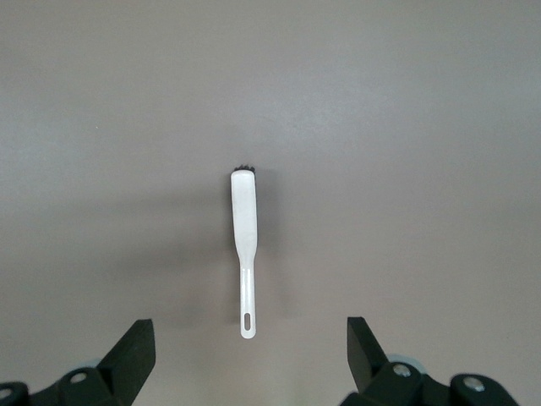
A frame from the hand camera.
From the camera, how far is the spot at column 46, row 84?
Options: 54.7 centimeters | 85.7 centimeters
54.7 centimeters
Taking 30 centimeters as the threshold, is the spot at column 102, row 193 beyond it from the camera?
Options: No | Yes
Yes
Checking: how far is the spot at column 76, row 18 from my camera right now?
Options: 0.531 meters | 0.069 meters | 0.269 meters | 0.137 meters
0.531 meters
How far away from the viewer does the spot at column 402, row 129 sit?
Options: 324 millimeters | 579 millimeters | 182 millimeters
579 millimeters
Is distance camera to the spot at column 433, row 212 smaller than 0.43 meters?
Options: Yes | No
No
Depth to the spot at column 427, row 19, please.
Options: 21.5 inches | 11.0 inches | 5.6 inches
21.5 inches
